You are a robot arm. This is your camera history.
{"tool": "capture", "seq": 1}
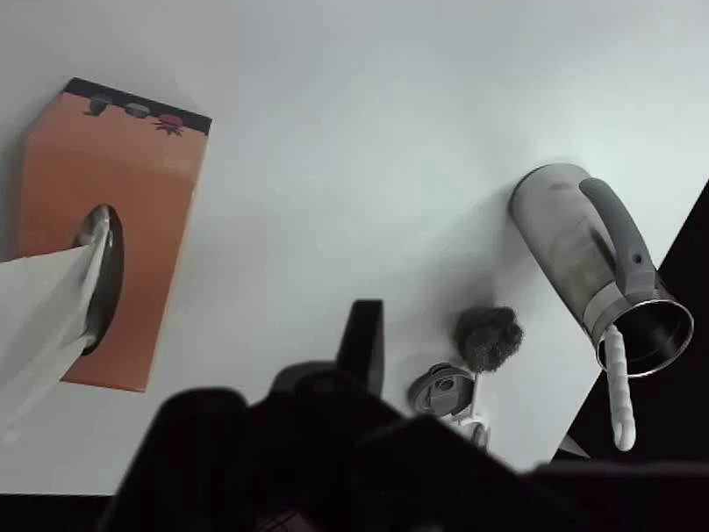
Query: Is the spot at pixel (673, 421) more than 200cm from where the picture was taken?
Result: No
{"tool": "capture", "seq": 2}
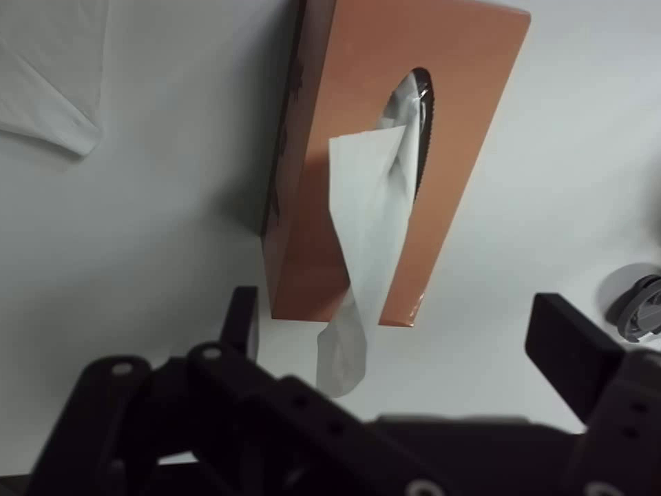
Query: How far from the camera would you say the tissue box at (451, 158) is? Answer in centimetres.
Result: 33.8
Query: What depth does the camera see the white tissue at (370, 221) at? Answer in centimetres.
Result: 27.5
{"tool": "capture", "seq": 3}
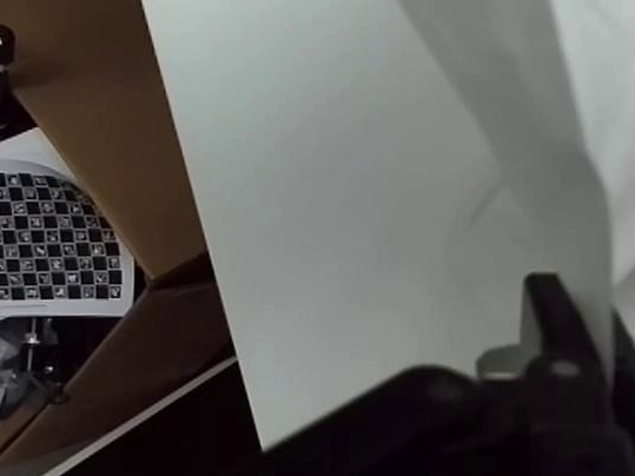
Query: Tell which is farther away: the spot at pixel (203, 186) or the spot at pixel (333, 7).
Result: spot at pixel (203, 186)
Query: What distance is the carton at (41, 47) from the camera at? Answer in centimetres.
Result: 111.4
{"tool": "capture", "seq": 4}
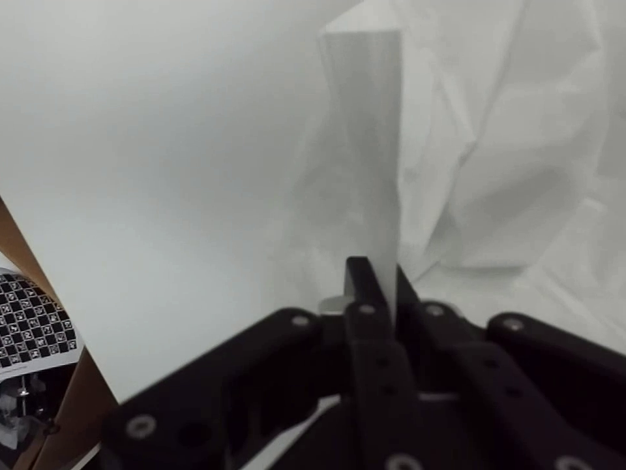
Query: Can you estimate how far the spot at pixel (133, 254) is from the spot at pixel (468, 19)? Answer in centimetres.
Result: 22.5
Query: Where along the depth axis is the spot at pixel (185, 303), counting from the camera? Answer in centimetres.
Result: 29.2
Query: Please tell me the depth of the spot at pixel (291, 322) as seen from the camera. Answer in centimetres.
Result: 11.9
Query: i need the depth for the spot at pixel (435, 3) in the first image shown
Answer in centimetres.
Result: 56.4
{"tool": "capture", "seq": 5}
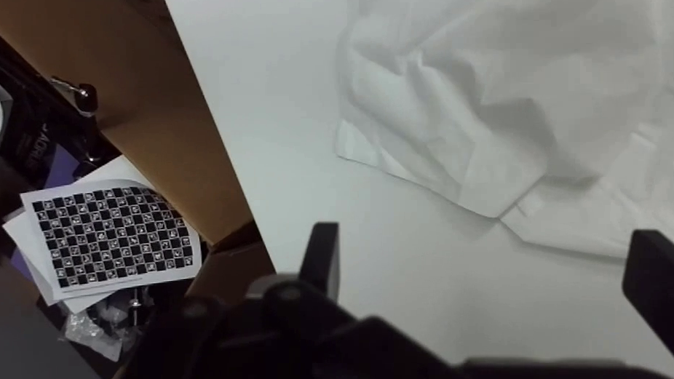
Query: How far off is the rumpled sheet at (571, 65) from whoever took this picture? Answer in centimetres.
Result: 31.1
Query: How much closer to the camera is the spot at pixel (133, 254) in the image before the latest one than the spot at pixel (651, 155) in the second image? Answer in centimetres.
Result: 22.2
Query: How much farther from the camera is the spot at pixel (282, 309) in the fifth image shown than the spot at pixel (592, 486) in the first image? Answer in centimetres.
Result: 2.2
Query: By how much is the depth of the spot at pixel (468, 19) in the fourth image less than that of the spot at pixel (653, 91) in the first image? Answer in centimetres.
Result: 44.6
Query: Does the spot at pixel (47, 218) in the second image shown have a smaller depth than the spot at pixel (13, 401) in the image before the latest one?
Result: Yes
